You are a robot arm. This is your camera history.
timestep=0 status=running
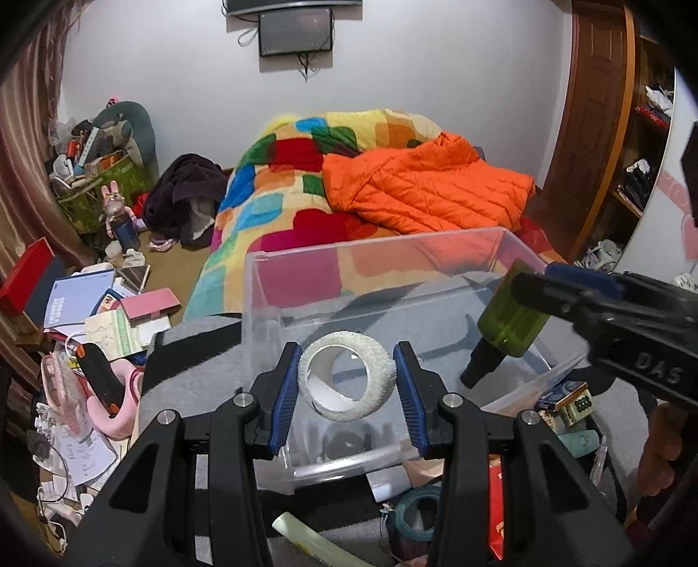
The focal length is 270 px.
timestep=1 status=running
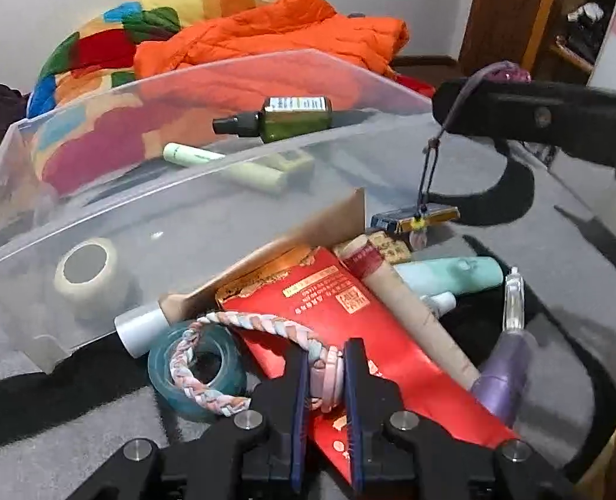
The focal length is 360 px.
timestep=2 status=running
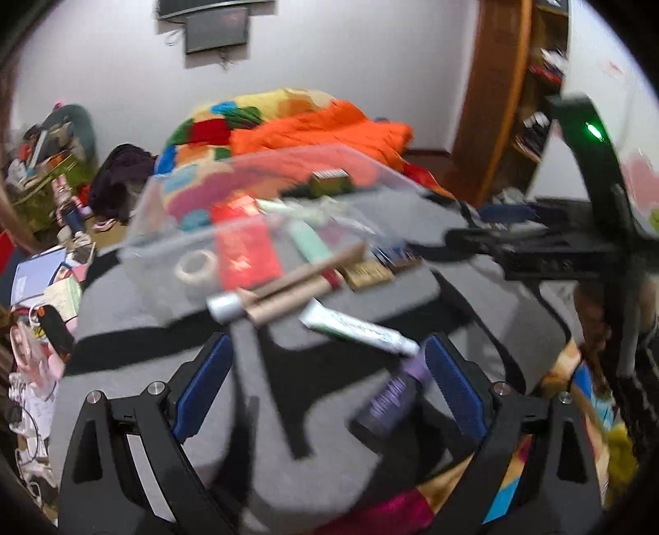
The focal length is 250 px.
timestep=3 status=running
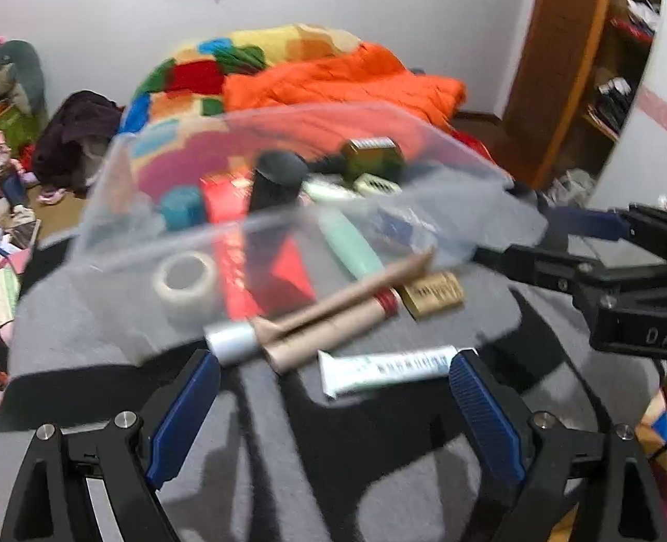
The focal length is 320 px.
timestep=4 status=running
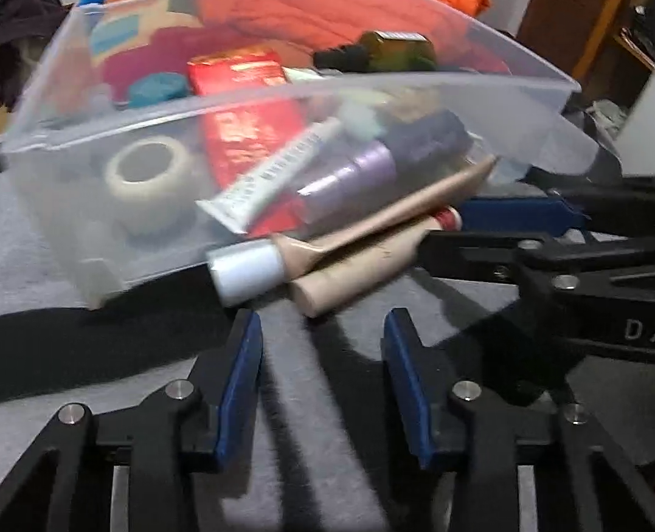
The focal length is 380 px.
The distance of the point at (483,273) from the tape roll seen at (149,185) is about 11.1 cm.
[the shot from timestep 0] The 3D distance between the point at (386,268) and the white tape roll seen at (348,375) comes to 9.9 cm.
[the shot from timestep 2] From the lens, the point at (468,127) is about 182.5 cm away.
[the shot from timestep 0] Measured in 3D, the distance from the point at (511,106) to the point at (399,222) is 189.4 cm.
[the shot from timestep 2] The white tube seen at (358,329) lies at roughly 17.4 cm from the camera.
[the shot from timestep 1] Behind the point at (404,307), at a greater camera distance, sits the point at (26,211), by 4.0 cm.
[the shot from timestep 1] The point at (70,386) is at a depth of 13.8 cm.
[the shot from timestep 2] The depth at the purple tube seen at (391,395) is 12.3 cm.
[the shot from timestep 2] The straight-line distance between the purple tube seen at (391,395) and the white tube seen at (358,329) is 5.9 cm.
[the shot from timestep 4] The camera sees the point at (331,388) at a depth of 12.3 cm.
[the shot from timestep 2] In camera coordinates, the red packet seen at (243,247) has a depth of 17.2 cm.
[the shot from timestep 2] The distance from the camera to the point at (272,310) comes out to 18.3 cm.
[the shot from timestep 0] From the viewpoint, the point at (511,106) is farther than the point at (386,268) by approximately 116.5 cm.
